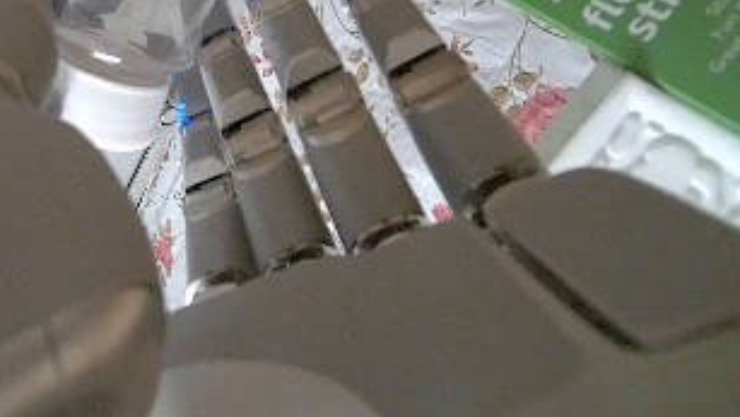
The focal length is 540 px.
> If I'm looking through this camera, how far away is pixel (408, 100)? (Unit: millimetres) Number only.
109
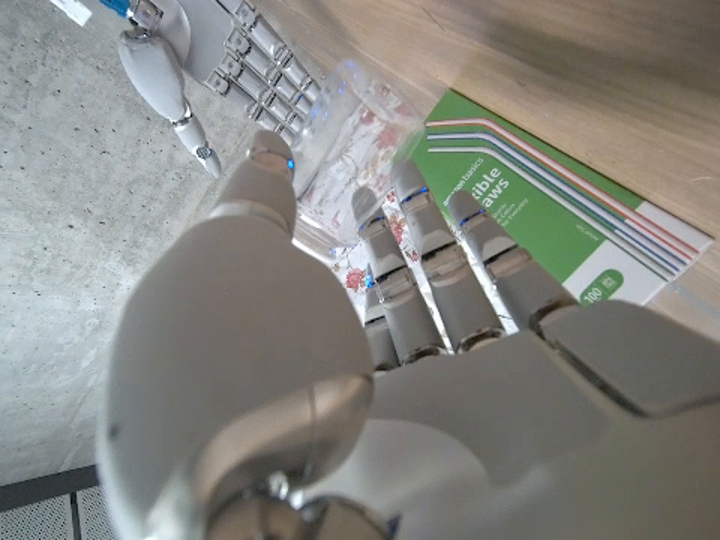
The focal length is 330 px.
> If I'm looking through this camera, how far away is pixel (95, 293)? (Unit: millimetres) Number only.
833
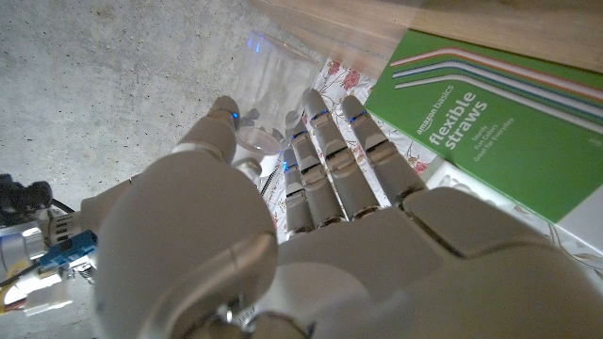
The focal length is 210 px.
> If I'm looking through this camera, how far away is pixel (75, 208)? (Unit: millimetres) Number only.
676
